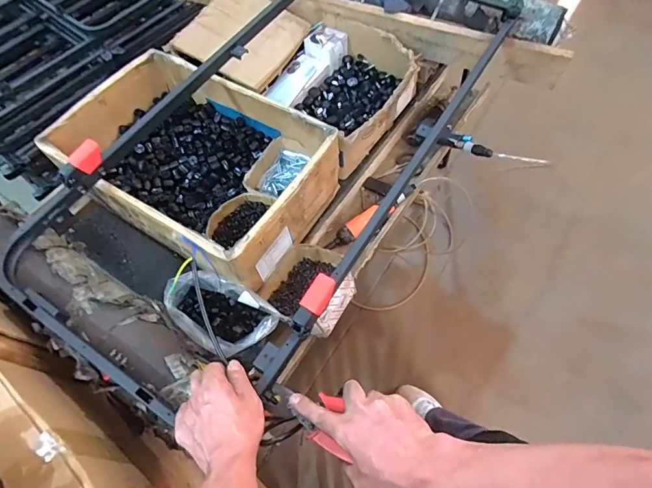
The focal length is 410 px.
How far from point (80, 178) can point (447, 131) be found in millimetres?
787

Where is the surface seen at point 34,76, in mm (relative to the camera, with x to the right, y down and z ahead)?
(-981, -564, 1367)

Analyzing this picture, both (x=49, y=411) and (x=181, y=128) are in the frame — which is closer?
(x=49, y=411)

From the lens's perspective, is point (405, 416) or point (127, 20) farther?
point (127, 20)

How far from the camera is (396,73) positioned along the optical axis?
103.0cm

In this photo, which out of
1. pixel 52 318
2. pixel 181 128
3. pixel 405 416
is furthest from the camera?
pixel 181 128

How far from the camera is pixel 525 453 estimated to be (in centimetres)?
36.9

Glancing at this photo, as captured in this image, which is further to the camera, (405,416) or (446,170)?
(446,170)

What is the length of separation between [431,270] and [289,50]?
880 millimetres

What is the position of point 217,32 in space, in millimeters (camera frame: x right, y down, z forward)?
(-286, -560, 1074)

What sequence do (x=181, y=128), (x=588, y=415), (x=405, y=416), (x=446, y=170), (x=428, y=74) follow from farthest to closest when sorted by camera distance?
(x=446, y=170), (x=588, y=415), (x=428, y=74), (x=181, y=128), (x=405, y=416)

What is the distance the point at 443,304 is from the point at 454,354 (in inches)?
6.81

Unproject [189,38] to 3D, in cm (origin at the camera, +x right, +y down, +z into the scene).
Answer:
(-34.6, -52.3, 103.5)

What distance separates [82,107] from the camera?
0.874 m

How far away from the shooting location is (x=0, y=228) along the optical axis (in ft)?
2.353

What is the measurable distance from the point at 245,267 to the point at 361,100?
56.1cm

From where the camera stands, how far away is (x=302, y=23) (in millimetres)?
1071

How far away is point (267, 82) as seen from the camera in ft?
3.300

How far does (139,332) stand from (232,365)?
193 millimetres

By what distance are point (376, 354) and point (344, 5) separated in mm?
1081

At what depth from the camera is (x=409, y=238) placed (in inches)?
63.65

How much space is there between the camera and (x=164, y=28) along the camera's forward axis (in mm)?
1585

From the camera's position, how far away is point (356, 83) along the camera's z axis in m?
1.057
